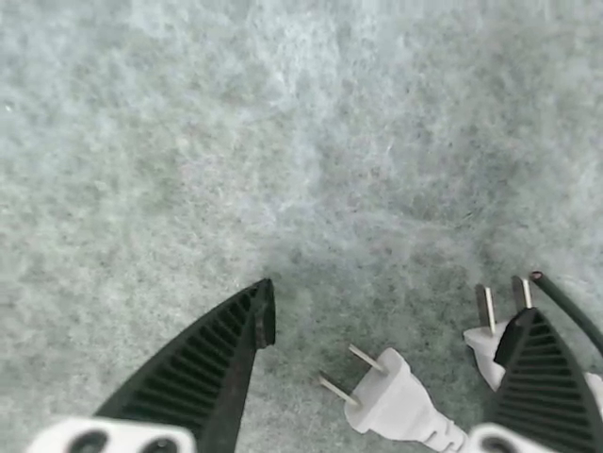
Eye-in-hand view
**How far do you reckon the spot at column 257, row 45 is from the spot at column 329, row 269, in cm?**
6.7

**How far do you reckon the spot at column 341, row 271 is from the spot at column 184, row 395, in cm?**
6.0

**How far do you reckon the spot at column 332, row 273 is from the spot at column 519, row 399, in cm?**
5.9

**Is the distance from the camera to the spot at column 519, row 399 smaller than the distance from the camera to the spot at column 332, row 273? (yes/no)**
yes

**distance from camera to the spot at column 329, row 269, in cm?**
12.9

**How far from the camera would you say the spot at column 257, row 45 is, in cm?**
11.8

